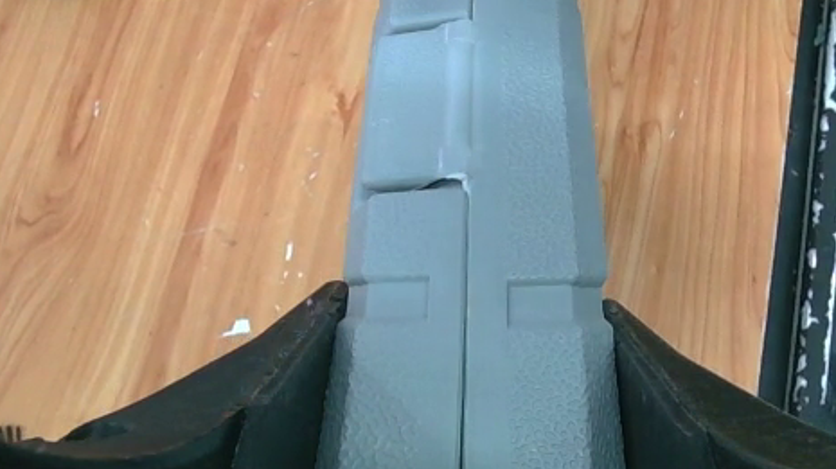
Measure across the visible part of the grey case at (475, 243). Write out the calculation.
Real size ≈ 4.4 cm
Edge pixels: (349, 239), (602, 249)
Size in the image = √((602 − 349)² + (249 − 239)²) = 253 px
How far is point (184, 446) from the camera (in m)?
0.07
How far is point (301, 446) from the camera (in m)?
0.10
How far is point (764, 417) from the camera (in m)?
0.08
